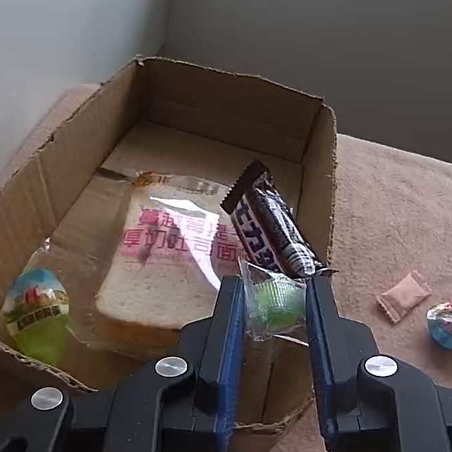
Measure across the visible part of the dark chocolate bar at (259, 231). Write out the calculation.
Real size ≈ 3.0 cm
Edges: (242, 242), (292, 213)
Size in pixels = √((292 − 242)² + (242 − 213)²) = 58 px
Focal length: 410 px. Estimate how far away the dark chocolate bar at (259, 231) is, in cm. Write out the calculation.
Distance from the camera = focal length × real size / size in pixels = 410 × 3.0 / 58 = 21.2 cm
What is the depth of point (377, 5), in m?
0.732
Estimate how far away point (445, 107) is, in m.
0.866
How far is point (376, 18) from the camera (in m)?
0.750
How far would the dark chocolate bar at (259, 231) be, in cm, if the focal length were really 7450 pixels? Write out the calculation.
Distance from the camera = focal length × real size / size in pixels = 7450 × 3.0 / 58 = 385.3 cm
